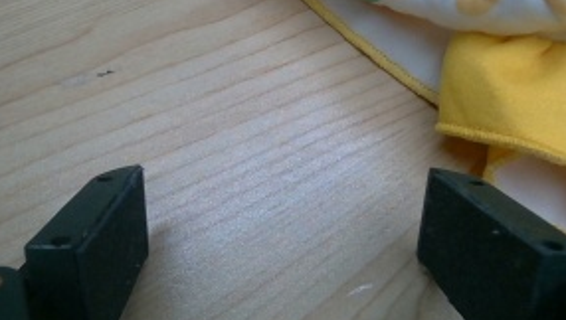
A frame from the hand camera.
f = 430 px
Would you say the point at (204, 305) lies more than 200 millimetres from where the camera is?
No
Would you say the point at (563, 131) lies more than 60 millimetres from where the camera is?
Yes
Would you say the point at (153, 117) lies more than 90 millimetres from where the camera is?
Yes
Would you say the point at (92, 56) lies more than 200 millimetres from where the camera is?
No
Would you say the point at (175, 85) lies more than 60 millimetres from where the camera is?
Yes
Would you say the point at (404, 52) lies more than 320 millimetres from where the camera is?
No
